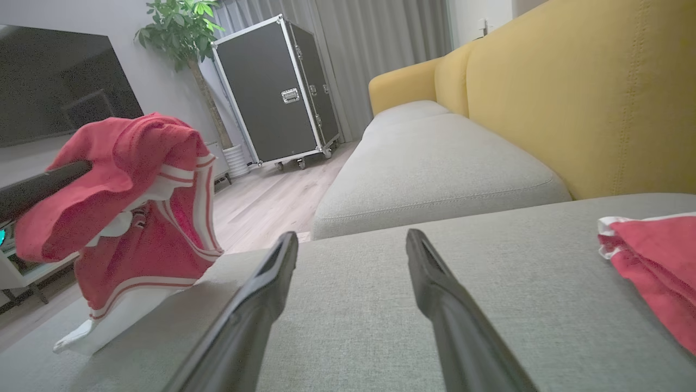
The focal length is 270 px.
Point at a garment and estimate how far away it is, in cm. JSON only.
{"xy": [141, 217], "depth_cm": 27.8}
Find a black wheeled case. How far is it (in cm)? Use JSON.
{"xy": [272, 92], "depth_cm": 247.5}
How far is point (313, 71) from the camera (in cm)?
276.9
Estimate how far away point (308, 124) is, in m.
2.559
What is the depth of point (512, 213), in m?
0.377
